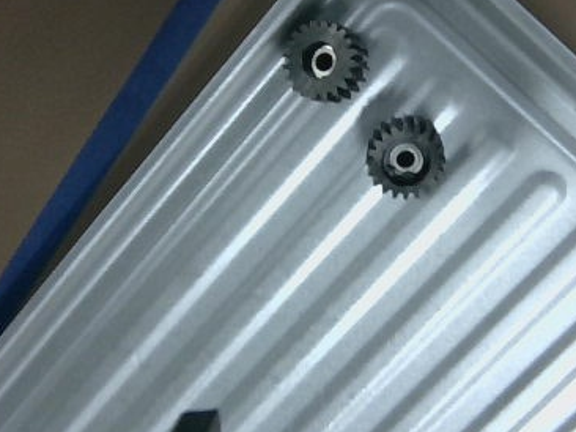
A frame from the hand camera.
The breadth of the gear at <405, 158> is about 2.1 centimeters.
